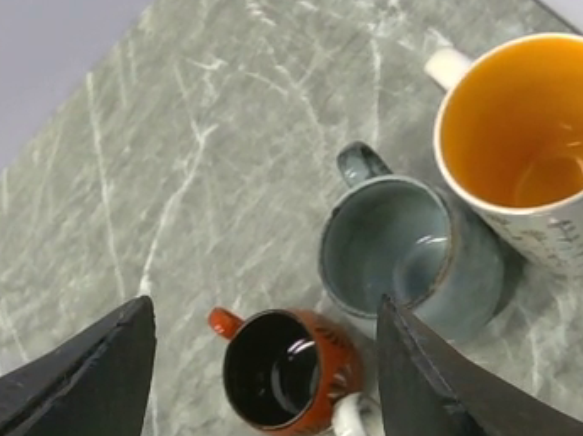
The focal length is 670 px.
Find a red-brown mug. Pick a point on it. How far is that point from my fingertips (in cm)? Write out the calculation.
Where the fingertips would meet: pixel (261, 314), depth ≈ 14.9 cm
Red-brown mug: pixel (293, 362), depth ≈ 44.7 cm
Ahead = object depth - fingertip depth = 44.7 - 14.9 = 29.8 cm
Right of the fingertips ≈ 1.1 cm
Down from the fingertips ≈ 7.0 cm
Total distance = √(ahead² + right² + down²) = √(29.8² + 1.1² + 7.0²) = 30.6 cm
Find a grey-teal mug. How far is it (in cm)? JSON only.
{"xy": [401, 242], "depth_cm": 42.4}
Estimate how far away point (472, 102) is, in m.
0.325
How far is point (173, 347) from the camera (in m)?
0.531
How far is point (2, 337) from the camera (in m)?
0.661
